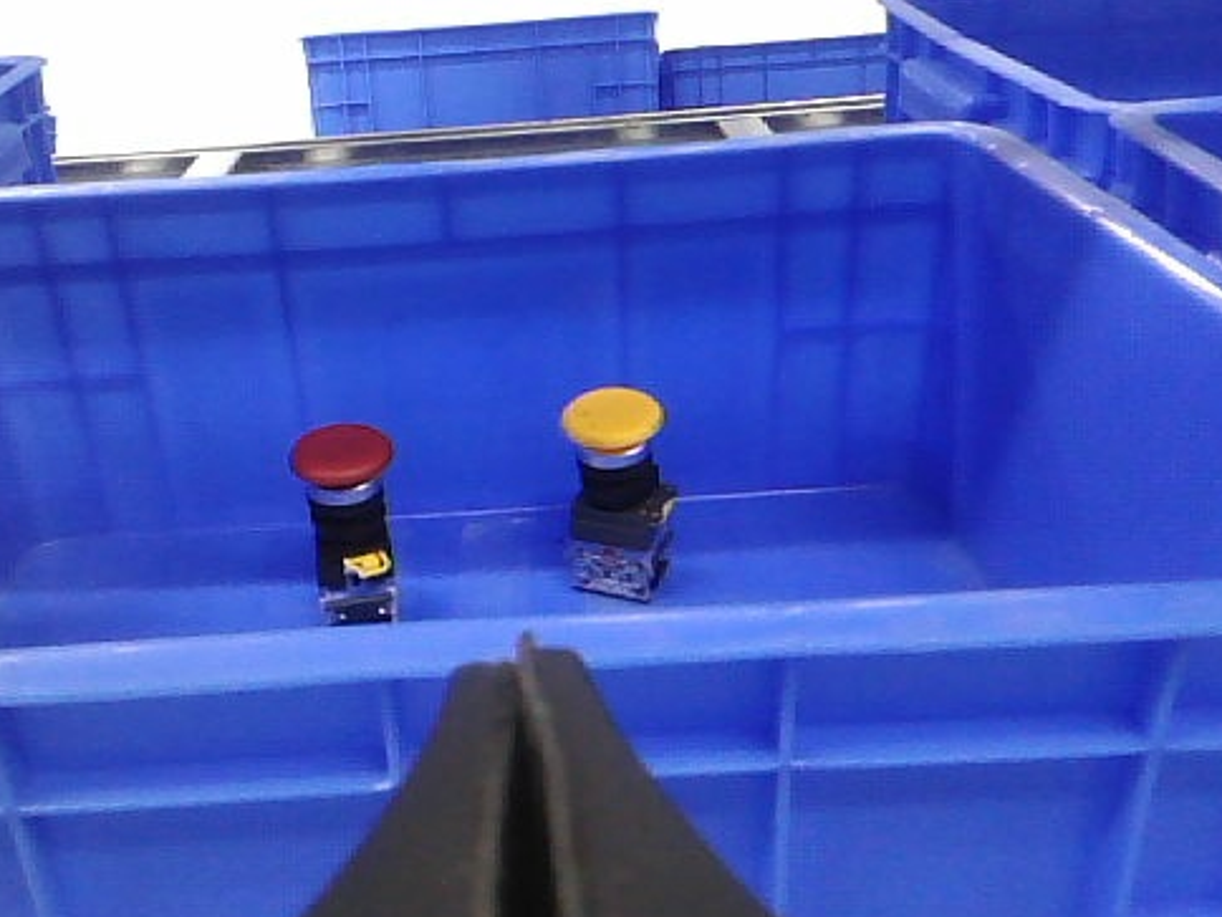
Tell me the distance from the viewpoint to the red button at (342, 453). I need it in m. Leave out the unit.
0.453
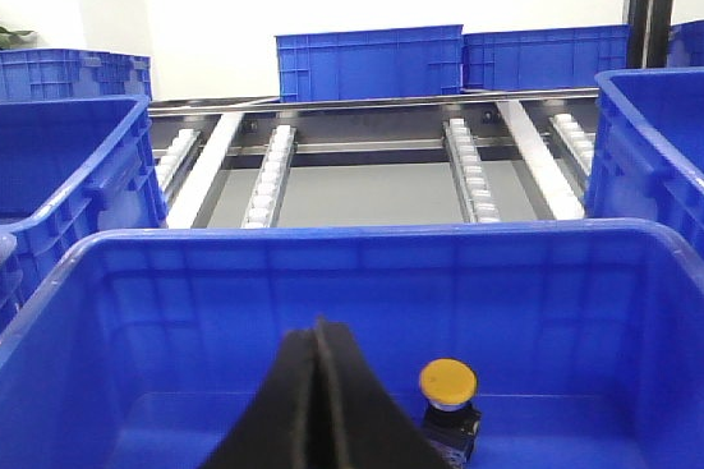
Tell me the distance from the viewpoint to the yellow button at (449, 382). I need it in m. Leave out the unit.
0.428
